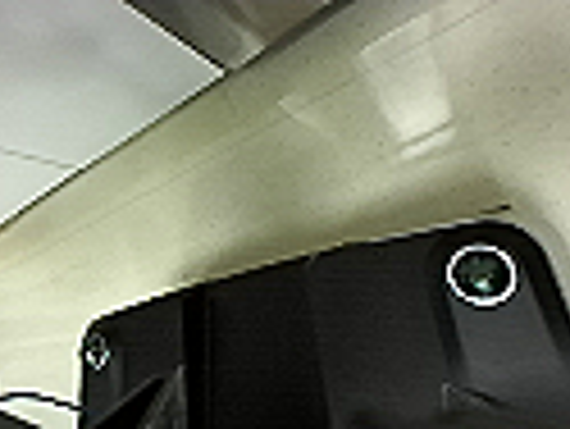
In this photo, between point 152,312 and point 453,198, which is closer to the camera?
point 152,312

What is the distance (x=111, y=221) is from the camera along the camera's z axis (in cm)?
106.4

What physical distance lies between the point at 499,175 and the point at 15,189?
1.10 m

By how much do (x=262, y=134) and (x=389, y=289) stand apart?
0.53 metres

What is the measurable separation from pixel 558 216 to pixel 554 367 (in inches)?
13.31

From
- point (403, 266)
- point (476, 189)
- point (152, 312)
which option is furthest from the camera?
point (476, 189)

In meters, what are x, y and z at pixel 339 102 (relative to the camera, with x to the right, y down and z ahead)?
(0.103, -0.215, 0.801)

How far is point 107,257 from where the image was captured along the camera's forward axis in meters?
1.06

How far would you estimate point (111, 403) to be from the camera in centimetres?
59.3

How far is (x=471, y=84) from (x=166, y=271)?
2.359ft

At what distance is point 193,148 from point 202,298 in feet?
1.49

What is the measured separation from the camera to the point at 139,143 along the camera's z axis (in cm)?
104.7

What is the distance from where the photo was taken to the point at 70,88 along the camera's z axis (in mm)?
735

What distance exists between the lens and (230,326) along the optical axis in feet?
1.87

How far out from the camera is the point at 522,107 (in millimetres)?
669

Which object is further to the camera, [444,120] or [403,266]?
[444,120]

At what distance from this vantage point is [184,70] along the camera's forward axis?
0.77 metres

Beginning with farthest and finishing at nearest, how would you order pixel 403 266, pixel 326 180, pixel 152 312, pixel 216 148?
pixel 216 148 > pixel 326 180 > pixel 152 312 > pixel 403 266

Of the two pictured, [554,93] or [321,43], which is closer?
[554,93]

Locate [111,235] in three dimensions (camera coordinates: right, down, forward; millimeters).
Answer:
(-459, 55, 1057)

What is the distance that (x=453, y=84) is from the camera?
2.352ft

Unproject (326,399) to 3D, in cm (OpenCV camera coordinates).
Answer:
(4.4, 20.3, 45.7)

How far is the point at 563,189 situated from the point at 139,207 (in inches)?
33.88
